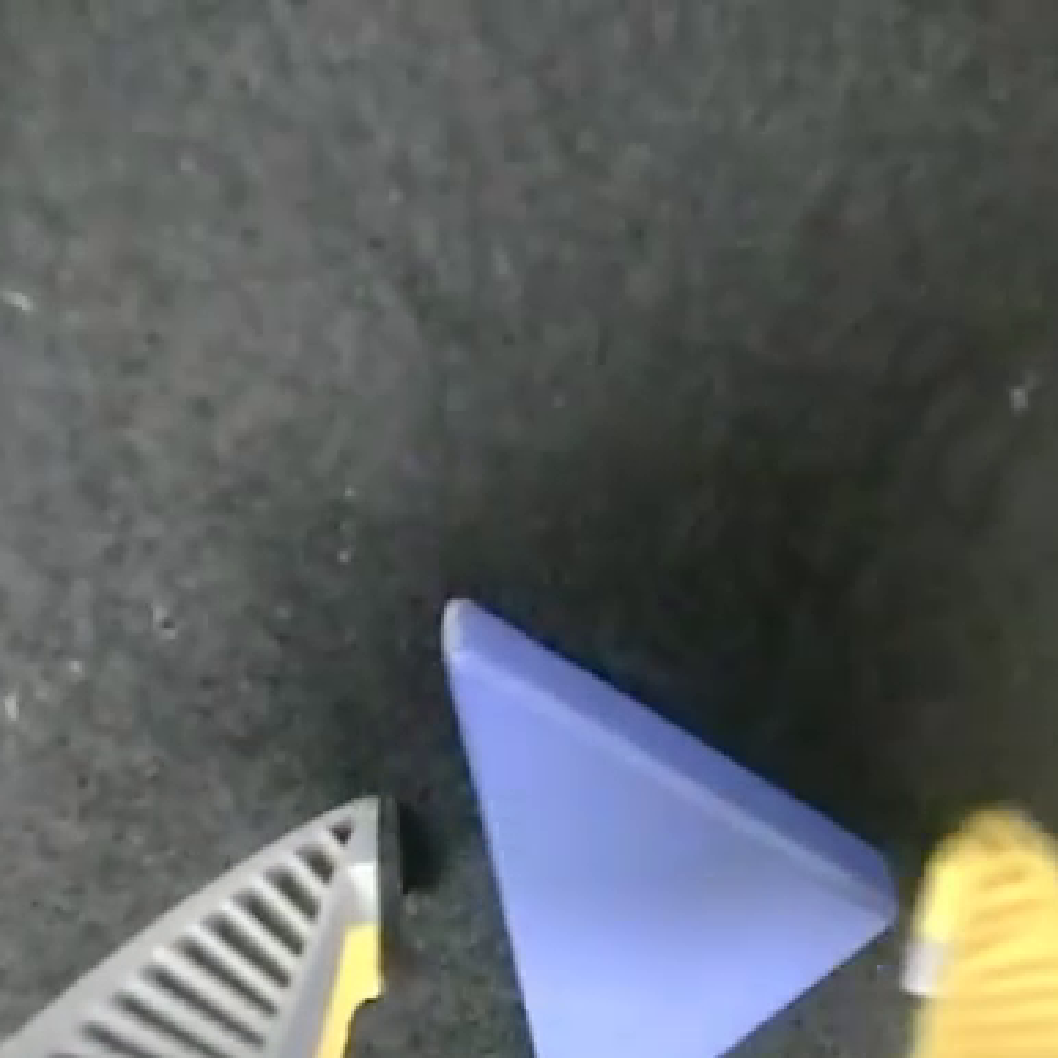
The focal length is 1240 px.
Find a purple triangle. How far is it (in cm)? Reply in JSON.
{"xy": [648, 889], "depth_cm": 10.6}
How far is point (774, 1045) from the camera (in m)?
0.125
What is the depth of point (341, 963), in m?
0.102
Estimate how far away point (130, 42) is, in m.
0.076
